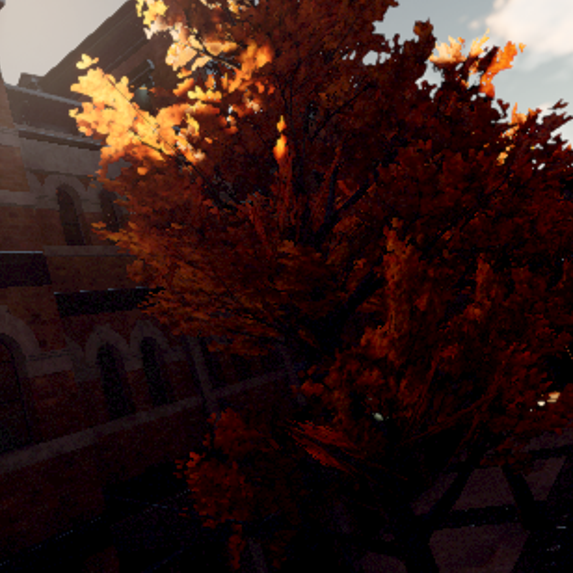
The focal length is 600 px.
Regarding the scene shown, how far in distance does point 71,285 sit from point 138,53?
10.0 metres

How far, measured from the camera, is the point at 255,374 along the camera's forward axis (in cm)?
1246

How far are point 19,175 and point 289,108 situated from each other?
11.1 ft

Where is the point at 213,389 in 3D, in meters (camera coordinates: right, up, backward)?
(-1.38, -1.82, -10.86)

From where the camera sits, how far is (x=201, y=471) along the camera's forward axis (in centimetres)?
634

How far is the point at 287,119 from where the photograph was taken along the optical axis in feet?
20.3

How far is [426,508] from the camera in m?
16.6

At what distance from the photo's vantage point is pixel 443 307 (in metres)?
6.48

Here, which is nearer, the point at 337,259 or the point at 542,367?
the point at 337,259

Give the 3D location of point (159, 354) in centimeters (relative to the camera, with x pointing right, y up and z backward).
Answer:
(-224, -116, -1027)

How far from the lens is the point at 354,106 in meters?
7.08

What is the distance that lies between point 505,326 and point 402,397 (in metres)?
7.90

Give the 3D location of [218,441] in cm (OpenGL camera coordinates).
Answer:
(-94, -200, -800)

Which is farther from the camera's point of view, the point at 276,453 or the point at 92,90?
the point at 276,453

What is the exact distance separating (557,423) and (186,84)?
573cm

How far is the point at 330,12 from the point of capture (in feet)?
15.9

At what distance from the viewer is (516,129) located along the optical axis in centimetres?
1926

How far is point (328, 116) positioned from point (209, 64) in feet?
36.1

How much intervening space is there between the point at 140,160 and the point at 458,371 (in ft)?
13.4

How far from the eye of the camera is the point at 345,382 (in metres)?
5.99

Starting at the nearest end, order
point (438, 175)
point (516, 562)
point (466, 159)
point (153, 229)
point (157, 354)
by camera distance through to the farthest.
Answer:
1. point (153, 229)
2. point (438, 175)
3. point (466, 159)
4. point (157, 354)
5. point (516, 562)

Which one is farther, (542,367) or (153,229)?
(542,367)

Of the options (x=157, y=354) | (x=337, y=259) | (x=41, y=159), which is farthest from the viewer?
(x=157, y=354)
